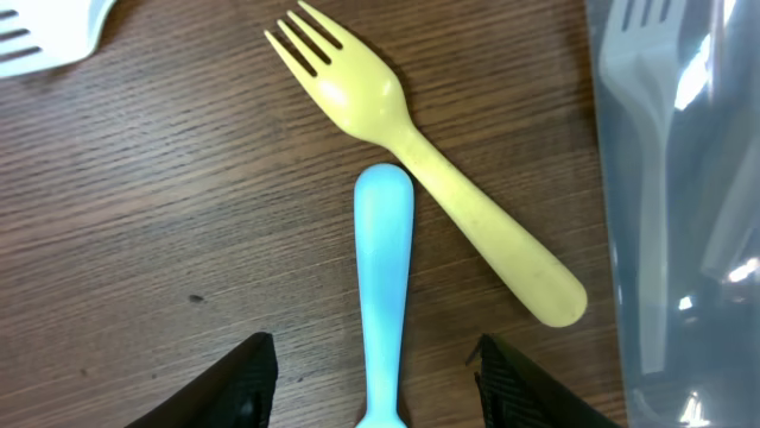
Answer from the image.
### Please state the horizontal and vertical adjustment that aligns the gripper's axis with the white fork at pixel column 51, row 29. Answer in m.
0.114 left and 0.072 up

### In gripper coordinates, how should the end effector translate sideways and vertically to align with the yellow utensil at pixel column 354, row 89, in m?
0.009 left and 0.052 up

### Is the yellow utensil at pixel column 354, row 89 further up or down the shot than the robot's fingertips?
up

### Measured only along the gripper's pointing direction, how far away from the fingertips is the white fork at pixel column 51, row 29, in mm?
77

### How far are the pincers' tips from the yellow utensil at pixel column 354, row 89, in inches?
3.5

